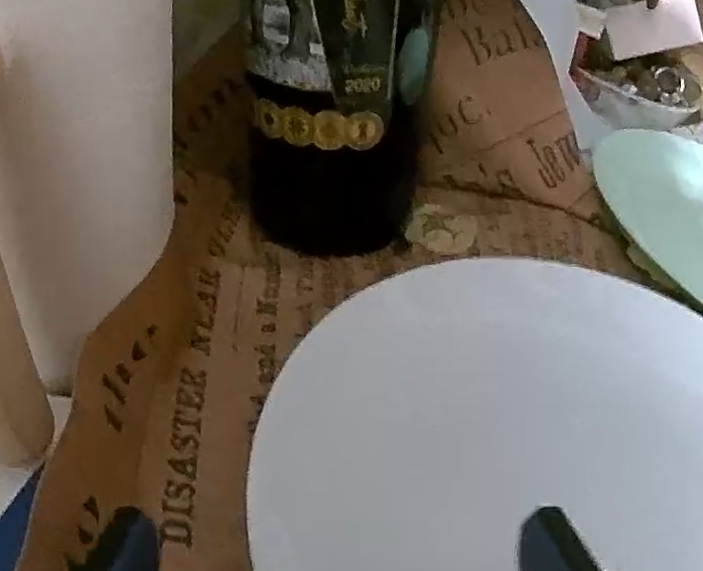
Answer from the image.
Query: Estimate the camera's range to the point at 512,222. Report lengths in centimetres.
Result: 25.8 cm from the camera.
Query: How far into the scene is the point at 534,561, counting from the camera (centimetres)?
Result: Roughly 9.6 cm from the viewpoint.
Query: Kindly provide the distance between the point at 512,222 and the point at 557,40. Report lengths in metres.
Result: About 0.099 m, straight-line.
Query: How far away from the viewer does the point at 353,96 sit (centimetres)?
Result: It's 19.9 cm away.
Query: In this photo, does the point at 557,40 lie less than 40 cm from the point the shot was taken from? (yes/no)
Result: Yes
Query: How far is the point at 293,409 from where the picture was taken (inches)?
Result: It's about 5.7 in away.
